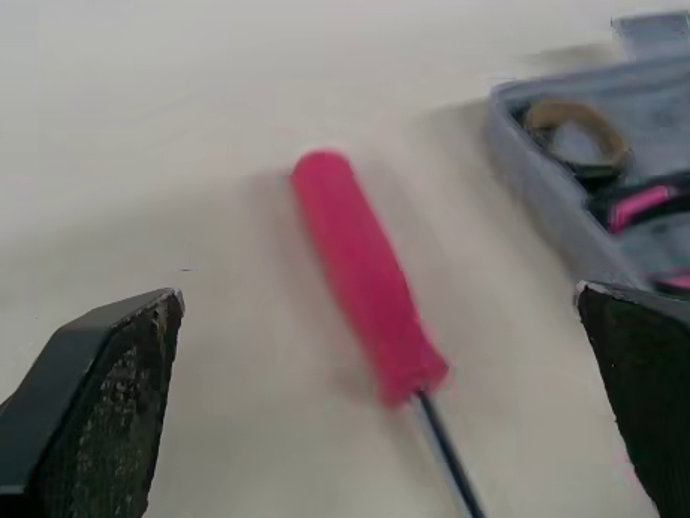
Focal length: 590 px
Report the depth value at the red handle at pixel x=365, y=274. approximately 17.3 cm
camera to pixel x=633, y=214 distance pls approximately 19.1 cm
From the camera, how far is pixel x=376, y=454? approximately 14.5 cm
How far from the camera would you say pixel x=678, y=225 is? approximately 19.4 cm
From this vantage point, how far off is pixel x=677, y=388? approximately 7.6 cm
